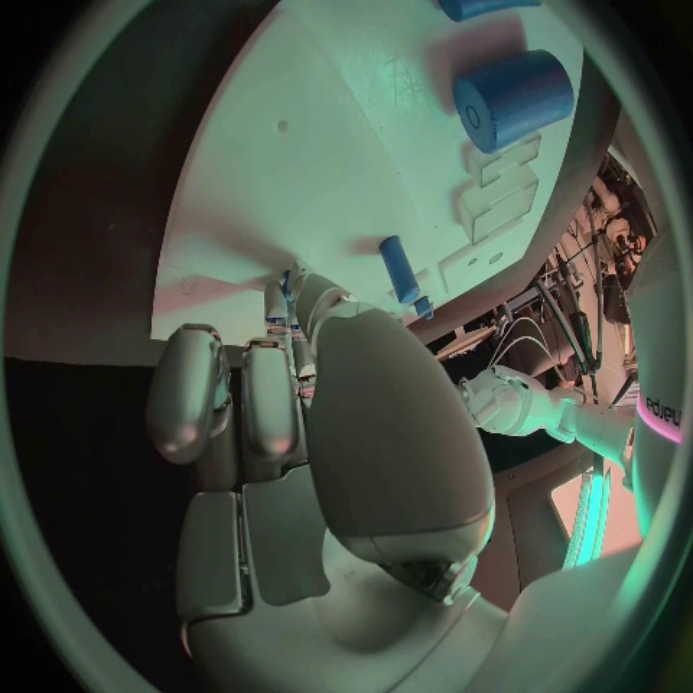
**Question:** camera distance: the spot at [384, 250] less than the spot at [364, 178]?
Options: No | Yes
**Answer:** No

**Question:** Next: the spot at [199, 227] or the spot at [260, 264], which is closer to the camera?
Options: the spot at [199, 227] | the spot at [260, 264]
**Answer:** the spot at [199, 227]

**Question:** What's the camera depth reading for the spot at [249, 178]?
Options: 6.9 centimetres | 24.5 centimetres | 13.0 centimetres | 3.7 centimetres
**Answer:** 6.9 centimetres

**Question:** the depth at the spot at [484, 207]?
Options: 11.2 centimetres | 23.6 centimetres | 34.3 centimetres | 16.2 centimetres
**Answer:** 11.2 centimetres

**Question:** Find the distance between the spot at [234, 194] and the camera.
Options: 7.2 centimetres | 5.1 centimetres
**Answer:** 7.2 centimetres

